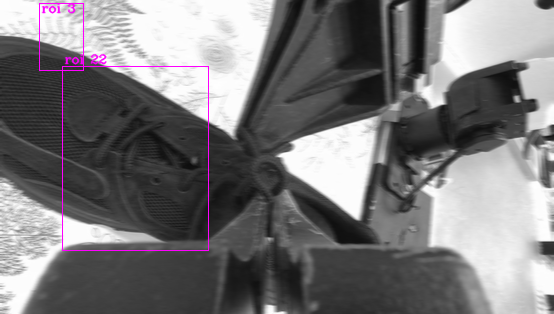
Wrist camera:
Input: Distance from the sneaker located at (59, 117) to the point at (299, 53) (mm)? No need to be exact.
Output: 127
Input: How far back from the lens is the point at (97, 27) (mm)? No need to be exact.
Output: 232
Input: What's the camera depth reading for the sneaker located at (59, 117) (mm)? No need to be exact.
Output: 143
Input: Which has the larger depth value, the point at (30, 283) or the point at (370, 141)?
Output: point at (370, 141)
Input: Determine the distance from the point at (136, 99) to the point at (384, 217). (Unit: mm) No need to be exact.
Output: 312
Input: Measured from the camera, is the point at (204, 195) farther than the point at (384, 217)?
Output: No.
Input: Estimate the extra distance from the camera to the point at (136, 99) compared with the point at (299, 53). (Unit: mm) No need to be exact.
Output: 47
